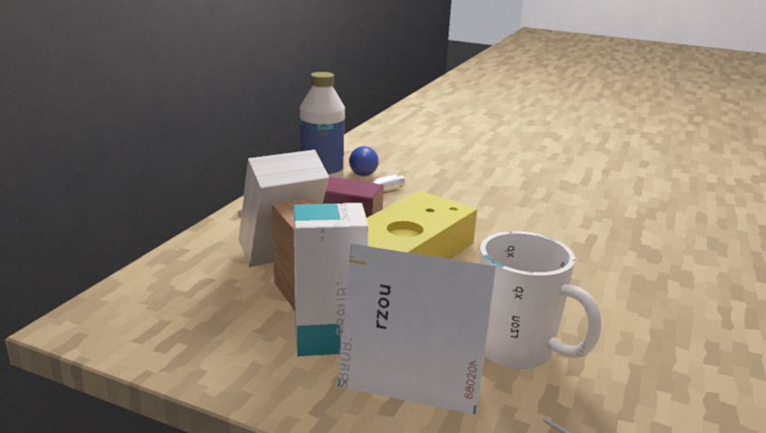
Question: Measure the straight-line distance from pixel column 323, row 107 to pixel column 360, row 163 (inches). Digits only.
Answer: 3.8

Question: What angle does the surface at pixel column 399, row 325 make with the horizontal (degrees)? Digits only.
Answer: 77

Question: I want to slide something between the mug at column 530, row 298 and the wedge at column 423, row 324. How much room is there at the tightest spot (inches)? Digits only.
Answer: 1.5

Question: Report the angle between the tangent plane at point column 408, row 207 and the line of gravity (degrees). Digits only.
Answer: 90

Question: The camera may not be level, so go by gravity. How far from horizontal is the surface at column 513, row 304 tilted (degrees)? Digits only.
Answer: 87

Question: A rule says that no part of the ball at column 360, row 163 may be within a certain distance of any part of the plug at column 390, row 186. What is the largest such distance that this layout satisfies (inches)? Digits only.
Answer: 1.4

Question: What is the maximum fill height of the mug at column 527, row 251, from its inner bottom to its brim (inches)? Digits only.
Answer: 3.6

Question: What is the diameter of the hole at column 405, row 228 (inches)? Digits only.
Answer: 1.6

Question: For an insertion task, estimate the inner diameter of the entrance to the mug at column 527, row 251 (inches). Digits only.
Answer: 2.8

